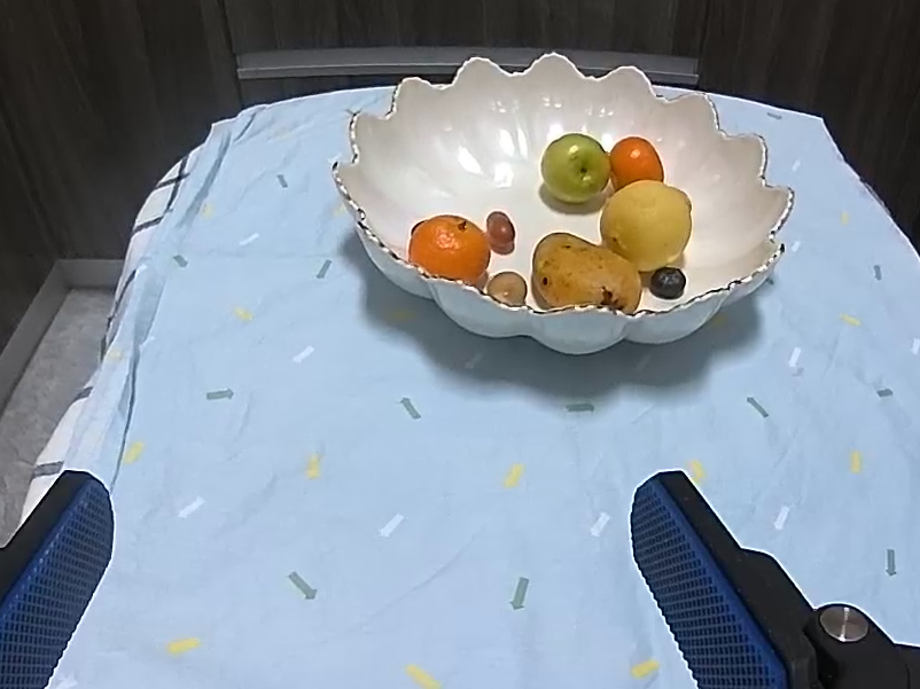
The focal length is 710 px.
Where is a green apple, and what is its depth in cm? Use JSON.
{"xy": [574, 171], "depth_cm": 45.2}
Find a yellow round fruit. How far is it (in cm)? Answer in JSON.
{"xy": [644, 217], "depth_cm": 39.5}
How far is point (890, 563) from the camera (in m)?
0.258
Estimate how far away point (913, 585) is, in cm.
24.6
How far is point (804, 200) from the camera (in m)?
0.473
